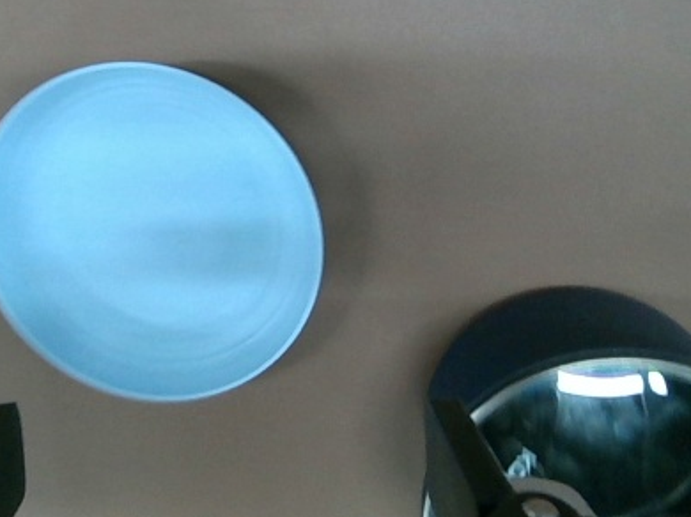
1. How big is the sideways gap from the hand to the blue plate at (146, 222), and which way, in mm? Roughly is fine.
left 60
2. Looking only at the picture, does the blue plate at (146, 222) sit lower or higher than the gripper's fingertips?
higher
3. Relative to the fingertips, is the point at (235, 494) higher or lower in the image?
lower
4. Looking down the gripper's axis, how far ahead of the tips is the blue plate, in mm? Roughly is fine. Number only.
245
